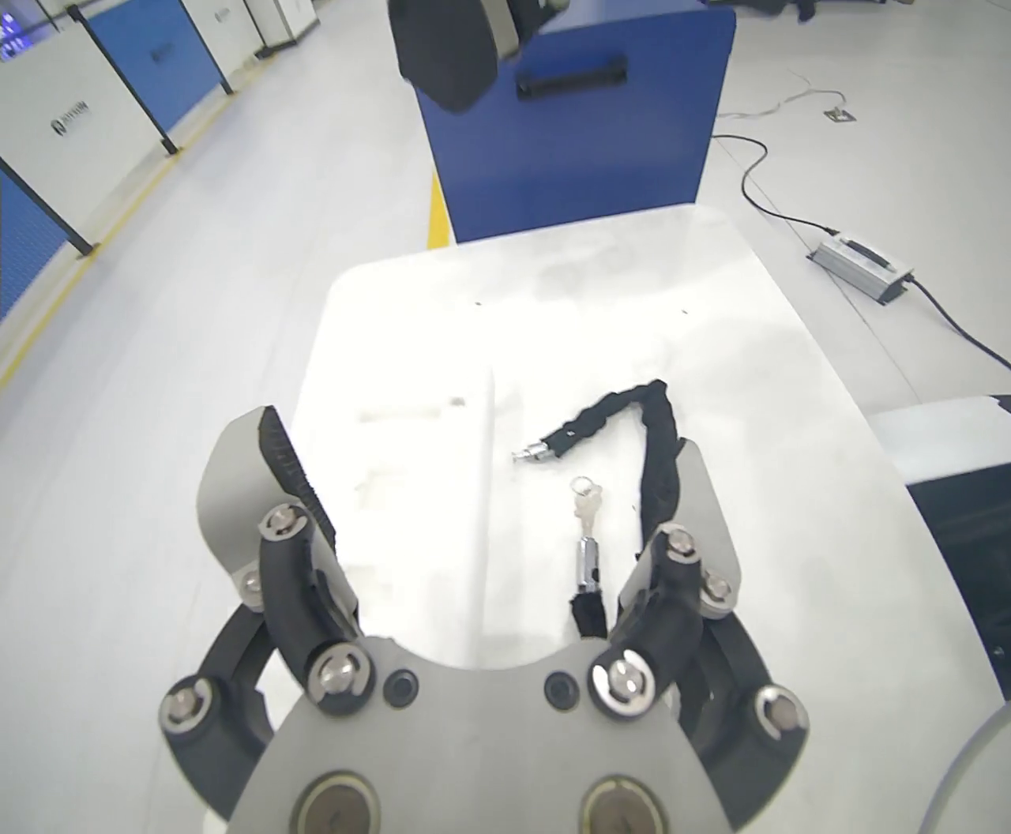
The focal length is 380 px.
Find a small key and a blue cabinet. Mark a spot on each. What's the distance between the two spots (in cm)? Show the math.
Small key: pixel (587, 497), depth: about 34.6 cm
Blue cabinet: pixel (569, 127), depth: about 50.9 cm
Difference across the image: about 48.1 cm
Depth difference = 50.9 - 34.6 = 16.3 cm
Straight-line distance = sqrt(difference across the image^2 + depth difference^2) = sqrt(48.1^2 + 16.3^2) = 50.8 cm
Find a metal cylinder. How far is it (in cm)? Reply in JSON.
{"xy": [587, 561], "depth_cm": 30.8}
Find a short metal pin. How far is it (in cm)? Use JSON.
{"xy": [528, 452], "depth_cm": 37.9}
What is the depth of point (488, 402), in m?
0.40
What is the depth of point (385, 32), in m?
3.91
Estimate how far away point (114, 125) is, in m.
2.57
